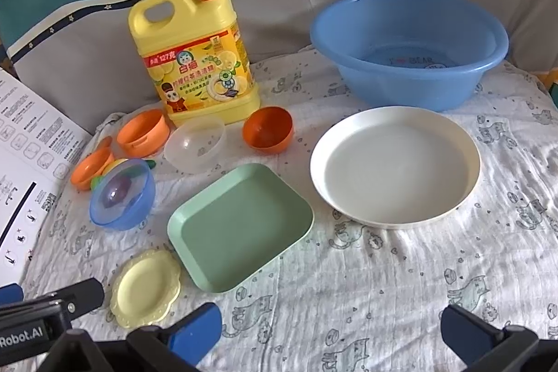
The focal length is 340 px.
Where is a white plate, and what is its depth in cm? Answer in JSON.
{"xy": [392, 166], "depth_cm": 38.1}
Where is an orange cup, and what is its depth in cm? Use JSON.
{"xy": [267, 131], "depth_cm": 43.4}
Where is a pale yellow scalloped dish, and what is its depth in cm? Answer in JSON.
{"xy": [145, 293], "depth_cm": 32.7}
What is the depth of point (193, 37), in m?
0.375
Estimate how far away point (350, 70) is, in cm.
39.0
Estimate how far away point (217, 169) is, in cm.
43.1
